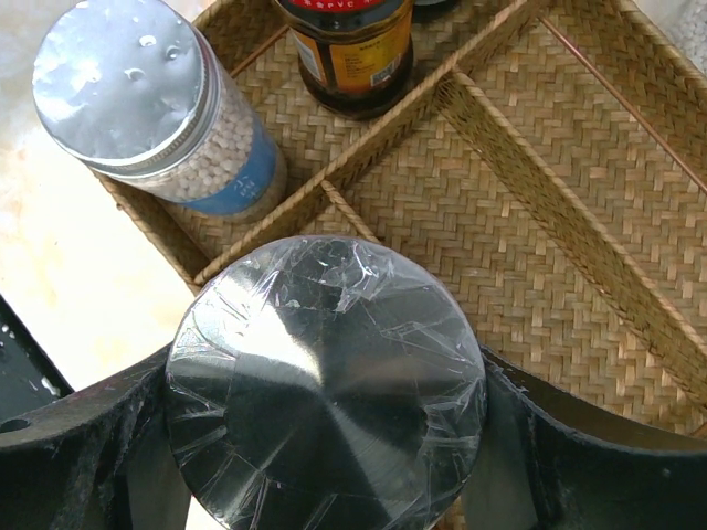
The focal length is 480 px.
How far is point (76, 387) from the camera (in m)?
0.31
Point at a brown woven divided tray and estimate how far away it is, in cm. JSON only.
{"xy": [557, 109], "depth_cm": 28.6}
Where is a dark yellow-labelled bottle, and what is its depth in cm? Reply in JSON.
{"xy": [349, 33], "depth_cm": 18.5}
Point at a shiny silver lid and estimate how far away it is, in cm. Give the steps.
Pixel: (118, 74)
Opposite edges: (33, 83), (203, 83)
Size in pixels = 203 − 33 = 170 px
Physical size ≈ 5.6 cm
Distance from the camera = focal length × physical size / size in pixels = 480 × 5.6 / 170 = 15.8 cm
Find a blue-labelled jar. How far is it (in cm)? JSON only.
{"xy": [144, 109], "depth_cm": 14.8}
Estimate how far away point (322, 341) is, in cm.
9.9
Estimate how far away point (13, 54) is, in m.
0.31
